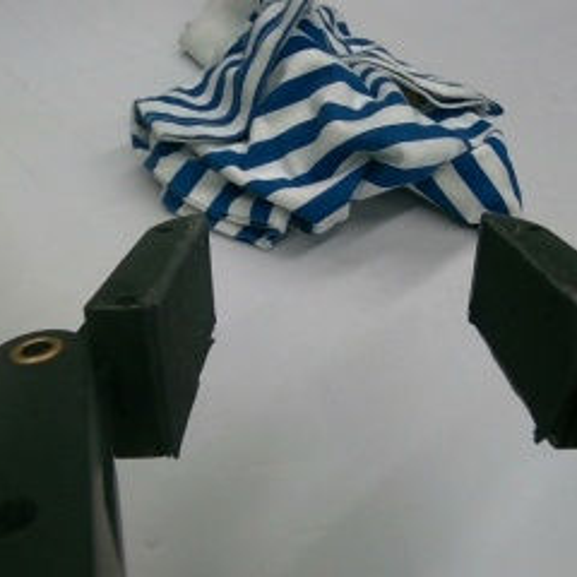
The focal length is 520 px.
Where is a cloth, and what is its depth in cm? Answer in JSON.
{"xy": [308, 126], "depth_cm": 20.9}
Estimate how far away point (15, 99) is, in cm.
26.4
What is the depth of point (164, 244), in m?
0.096
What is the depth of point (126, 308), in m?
0.075
